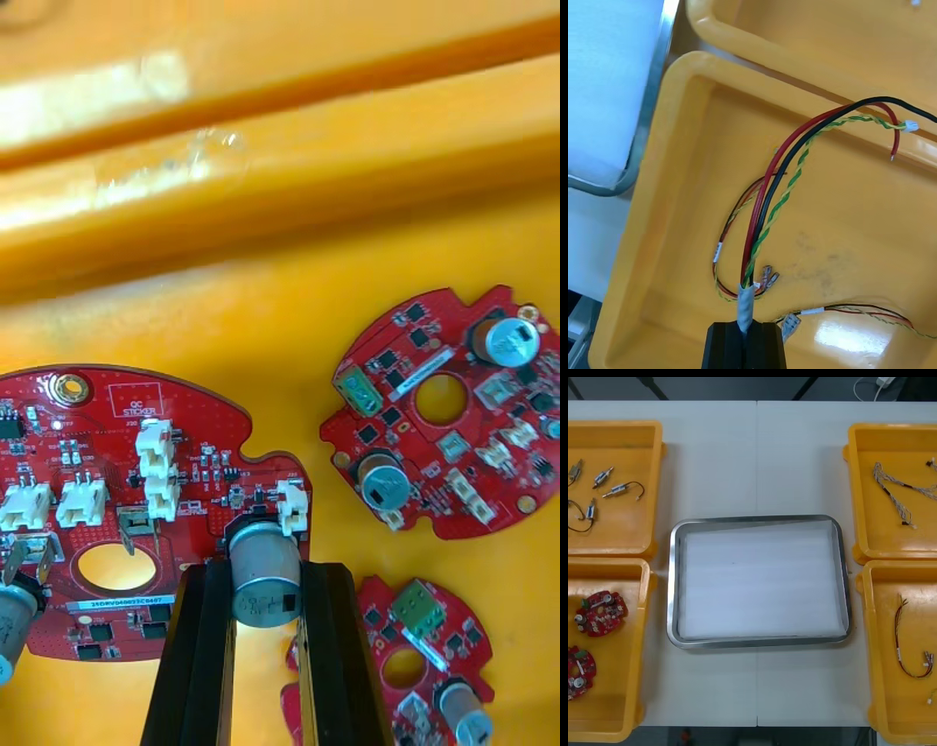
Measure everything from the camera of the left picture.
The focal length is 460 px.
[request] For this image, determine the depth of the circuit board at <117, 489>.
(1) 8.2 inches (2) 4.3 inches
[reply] (2)
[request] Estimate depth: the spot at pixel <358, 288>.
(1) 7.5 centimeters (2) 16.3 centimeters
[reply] (2)
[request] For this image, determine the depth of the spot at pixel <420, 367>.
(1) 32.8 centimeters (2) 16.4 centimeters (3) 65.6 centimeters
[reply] (2)
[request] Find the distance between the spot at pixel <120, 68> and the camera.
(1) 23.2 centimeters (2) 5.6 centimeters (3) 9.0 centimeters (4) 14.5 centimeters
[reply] (3)
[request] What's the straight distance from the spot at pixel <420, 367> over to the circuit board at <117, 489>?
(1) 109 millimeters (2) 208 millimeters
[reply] (1)
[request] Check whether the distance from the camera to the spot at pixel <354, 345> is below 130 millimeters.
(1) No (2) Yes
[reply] (1)
